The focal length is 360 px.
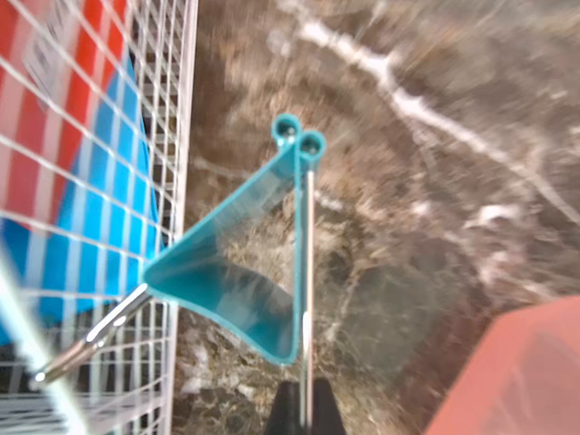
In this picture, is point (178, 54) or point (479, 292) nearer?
point (479, 292)

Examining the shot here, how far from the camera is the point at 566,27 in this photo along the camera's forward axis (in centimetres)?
21.1

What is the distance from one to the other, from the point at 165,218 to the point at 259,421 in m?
0.098

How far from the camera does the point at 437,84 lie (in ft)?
0.661

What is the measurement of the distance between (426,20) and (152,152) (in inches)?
6.84

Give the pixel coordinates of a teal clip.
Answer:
(232, 274)

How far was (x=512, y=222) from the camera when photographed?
18.6 cm

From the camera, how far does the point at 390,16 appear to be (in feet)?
0.692

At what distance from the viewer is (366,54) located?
0.673 ft

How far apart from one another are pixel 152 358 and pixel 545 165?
0.217 m

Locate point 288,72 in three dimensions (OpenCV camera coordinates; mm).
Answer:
(-1, -77, 202)

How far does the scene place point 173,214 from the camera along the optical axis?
0.179 metres

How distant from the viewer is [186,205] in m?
0.186

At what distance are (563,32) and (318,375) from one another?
23.4 centimetres

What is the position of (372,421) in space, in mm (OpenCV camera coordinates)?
(37, 84, 166)

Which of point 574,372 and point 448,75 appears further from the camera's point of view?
point 448,75

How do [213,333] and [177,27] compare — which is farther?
[177,27]

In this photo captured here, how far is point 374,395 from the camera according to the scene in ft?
0.551
